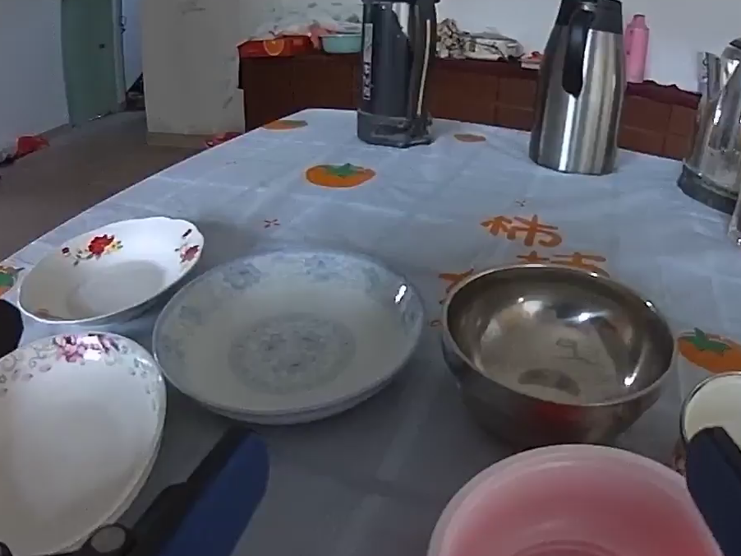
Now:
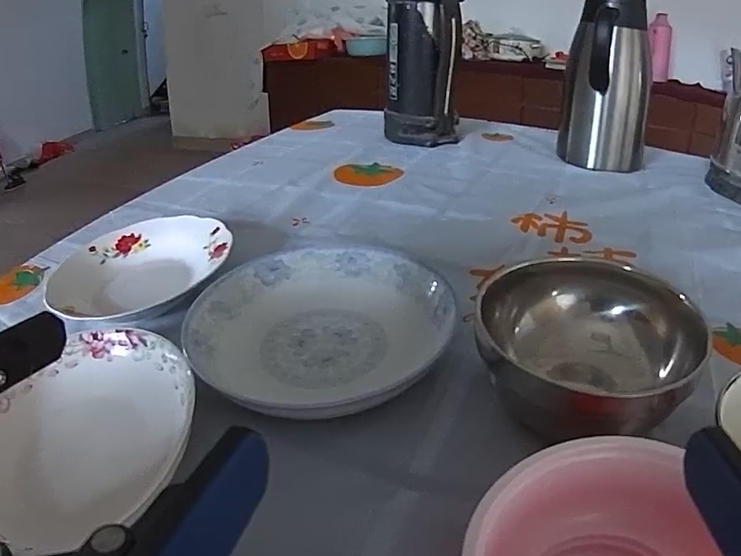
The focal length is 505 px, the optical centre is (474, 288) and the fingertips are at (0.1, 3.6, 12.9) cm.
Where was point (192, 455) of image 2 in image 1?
[174, 457]
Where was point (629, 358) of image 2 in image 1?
[595, 364]
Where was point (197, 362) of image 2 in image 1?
[167, 367]
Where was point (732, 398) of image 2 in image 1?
[697, 405]
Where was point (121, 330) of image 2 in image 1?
[94, 334]
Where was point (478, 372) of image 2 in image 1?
[444, 378]
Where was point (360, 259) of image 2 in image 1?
[329, 263]
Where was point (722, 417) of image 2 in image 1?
[686, 424]
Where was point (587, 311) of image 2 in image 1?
[553, 317]
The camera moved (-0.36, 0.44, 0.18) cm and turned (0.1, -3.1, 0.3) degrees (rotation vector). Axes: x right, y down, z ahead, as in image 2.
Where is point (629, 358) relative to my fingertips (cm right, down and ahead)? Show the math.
In image 1: (595, 364)
Lens distortion: small
With the camera's turn undone = (595, 364) rotated by (-0.1, 3.1, -0.3) degrees = (625, 365)
Parallax in y = 365 − 358 = 7 px, too small to triangulate
Depth ≈ 26.8 cm
Right of the camera ≈ 8.6 cm
Down from the camera ≈ 3.8 cm
From the fingertips = (right, down, depth) − fingertips = (8.6, 3.8, 26.8) − (0.1, 3.6, 12.9) = (8.5, 0.2, 13.9) cm
Between the fingers? no
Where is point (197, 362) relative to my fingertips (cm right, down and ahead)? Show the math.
In image 1: (167, 367)
Lens distortion: too large to triangulate
Depth ≈ 25.3 cm
Right of the camera ≈ -15.7 cm
Down from the camera ≈ 4.2 cm
From the fingertips = (right, down, depth) − fingertips = (-15.7, 4.2, 25.3) − (0.1, 3.6, 12.9) = (-15.8, 0.6, 12.4) cm
Between the fingers? no
